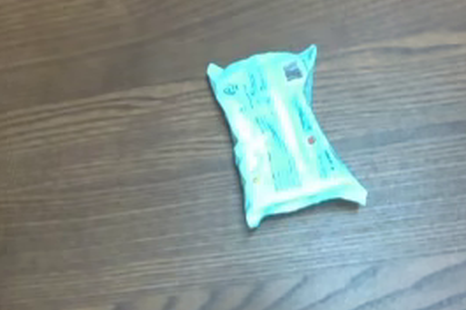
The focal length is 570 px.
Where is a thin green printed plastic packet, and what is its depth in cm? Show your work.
Position in the image: (294, 175)
Edge pixels: (266, 53), (306, 205)
Span in pixels = sqrt((306 - 266)^2 + (205 - 53)^2) = 157 px
Physical span: about 11.8 cm
Depth = focal length * physical span / span in pixels = 570 * 11.8 / 157 = 42.8 cm
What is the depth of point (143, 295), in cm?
40.6
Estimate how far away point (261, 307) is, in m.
0.391
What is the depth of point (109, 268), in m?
0.416
